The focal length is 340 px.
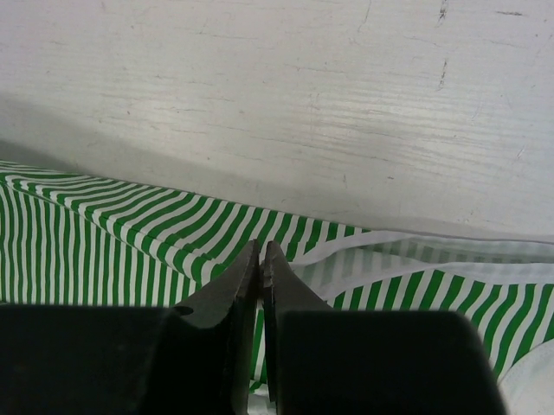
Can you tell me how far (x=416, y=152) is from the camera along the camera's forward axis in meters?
0.19

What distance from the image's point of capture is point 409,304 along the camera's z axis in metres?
0.20

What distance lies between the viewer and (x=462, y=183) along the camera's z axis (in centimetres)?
18.7

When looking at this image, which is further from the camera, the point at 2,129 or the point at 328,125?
the point at 2,129

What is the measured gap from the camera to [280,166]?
0.21 meters

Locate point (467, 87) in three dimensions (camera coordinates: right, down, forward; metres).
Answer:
(0.101, -0.066, 0.178)

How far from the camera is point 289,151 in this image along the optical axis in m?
0.21

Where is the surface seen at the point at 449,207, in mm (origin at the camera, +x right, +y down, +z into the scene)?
(97, -3, 191)

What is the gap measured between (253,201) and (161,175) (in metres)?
0.07

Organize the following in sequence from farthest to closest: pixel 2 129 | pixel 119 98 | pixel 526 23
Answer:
pixel 2 129 → pixel 119 98 → pixel 526 23

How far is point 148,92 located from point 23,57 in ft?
0.36

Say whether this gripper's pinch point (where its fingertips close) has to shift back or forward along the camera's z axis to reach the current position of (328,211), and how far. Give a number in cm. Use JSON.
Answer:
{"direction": "forward", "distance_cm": 6.0}

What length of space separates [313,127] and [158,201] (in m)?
0.11

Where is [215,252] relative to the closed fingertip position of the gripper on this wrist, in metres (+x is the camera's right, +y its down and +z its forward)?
(-0.032, 0.008, 0.059)

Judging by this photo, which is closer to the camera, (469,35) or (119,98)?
(469,35)

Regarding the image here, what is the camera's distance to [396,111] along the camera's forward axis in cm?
18.9

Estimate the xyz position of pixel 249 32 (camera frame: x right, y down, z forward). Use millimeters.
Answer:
(-17, -109, 203)

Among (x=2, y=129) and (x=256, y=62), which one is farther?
(x=2, y=129)

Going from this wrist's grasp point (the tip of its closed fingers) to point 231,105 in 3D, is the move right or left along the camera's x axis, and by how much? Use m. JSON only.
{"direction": "left", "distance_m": 0.023}

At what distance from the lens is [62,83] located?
0.800 ft

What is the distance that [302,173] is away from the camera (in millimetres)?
209

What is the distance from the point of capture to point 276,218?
21.6 centimetres

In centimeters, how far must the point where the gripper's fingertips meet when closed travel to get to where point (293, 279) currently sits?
5.1

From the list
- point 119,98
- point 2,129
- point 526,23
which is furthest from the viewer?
point 2,129

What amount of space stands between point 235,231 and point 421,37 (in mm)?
153

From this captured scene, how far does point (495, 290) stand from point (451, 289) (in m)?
0.02

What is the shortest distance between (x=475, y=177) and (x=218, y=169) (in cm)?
15.3
